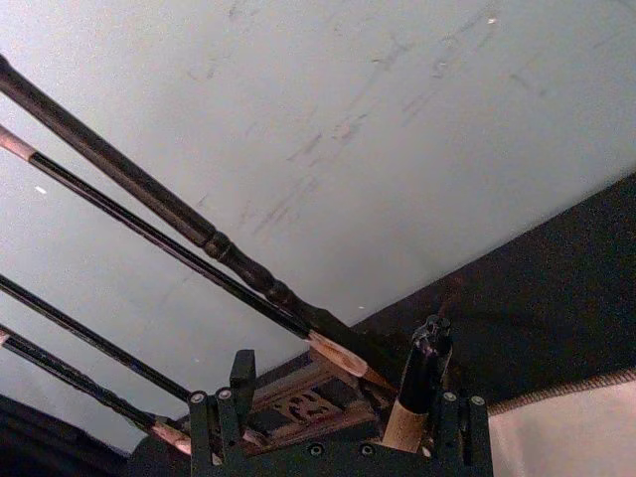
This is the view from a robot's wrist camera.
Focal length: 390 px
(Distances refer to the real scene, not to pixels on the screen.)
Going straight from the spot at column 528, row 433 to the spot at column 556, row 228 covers 6.3in.
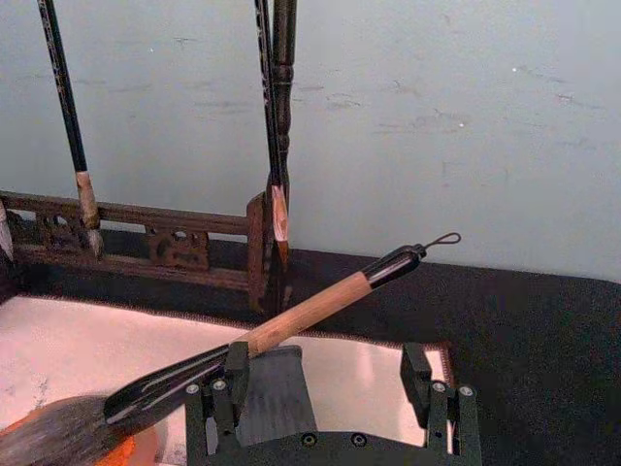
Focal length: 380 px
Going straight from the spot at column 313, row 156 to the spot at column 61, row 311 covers 11.0in.
